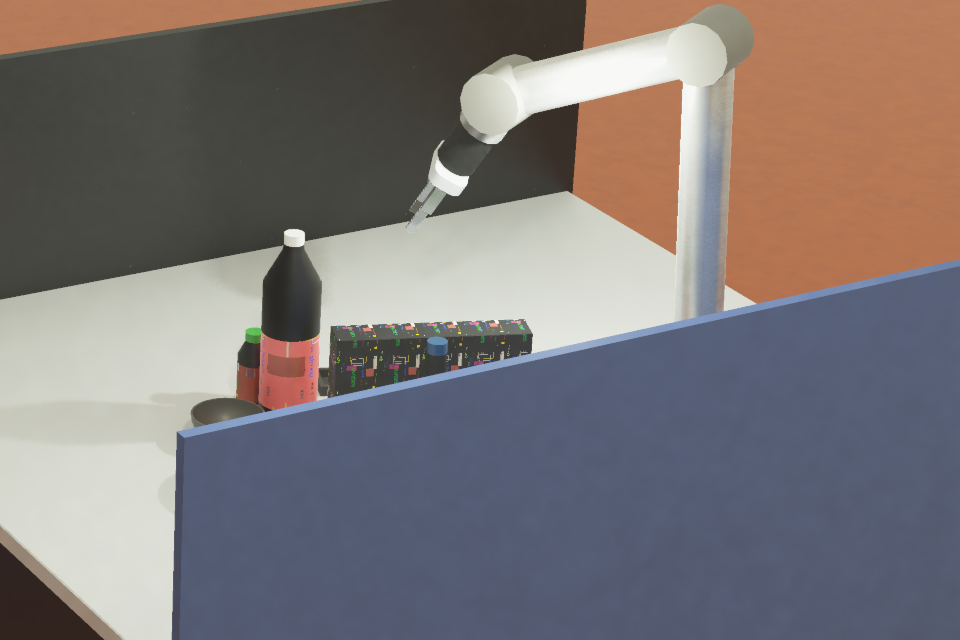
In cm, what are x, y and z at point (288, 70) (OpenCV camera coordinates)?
(-31.7, -41.3, 574.3)

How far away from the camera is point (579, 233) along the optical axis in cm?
599.6

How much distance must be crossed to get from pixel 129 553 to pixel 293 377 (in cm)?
46.0

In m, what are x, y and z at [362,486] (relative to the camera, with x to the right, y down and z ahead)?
(-0.153, 0.216, 4.513)

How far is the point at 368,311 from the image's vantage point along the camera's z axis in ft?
18.495

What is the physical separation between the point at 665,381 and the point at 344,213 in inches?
51.04

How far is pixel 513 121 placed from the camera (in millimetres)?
5207

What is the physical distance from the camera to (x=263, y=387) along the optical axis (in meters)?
5.183

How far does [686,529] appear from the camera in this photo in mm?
4873

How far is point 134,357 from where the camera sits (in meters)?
5.422

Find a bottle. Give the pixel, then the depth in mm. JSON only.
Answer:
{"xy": [290, 328], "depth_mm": 5124}

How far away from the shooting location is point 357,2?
578.5 centimetres

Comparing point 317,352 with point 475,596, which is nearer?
point 475,596

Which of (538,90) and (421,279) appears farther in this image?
(421,279)

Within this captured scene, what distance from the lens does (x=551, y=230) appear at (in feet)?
19.689

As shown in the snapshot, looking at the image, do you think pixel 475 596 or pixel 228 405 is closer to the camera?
pixel 475 596

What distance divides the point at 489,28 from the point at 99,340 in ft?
3.084

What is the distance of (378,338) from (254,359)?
0.248m
